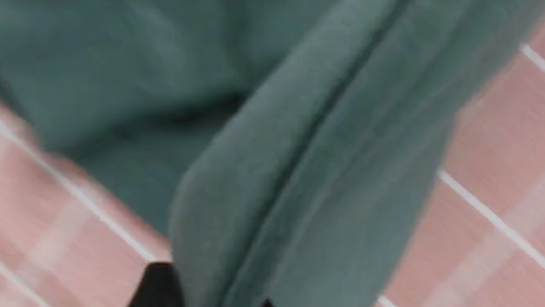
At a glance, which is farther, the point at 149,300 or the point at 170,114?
the point at 170,114

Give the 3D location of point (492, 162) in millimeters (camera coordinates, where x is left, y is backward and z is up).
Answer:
(-73, -257, -3)

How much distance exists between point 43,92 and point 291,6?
0.092 meters

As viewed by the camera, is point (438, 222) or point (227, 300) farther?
point (438, 222)

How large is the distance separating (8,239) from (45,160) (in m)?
0.037

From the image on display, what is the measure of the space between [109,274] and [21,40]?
94mm

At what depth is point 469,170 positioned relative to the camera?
0.258m

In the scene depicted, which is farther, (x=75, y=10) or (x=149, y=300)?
(x=75, y=10)

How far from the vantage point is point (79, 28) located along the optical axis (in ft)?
0.816

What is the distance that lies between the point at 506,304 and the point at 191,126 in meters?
0.124

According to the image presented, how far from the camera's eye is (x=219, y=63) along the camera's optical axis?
0.247m

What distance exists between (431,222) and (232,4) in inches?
4.00

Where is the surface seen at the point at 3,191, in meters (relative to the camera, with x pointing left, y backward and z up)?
(0.103, -0.271, -0.015)

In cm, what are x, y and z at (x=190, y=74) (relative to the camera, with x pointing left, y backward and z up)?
(2.8, -24.7, 2.7)

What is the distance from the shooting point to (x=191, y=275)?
105mm

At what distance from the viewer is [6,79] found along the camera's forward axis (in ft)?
0.832

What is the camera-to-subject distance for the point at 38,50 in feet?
0.822

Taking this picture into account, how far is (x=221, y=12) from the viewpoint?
24.4cm

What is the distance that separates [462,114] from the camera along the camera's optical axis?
25.2cm

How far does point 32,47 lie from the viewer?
250mm

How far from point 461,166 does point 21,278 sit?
0.555 ft
